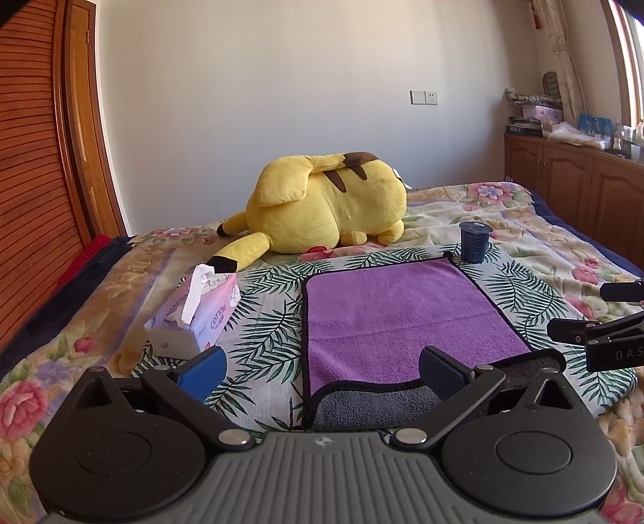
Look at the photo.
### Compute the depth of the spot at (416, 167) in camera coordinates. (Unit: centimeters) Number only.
159.3

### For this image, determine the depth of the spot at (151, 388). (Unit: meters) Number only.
0.076

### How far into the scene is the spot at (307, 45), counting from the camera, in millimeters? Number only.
1224

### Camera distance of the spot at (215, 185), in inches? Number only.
60.7

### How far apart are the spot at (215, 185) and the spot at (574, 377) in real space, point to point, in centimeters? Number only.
170.5

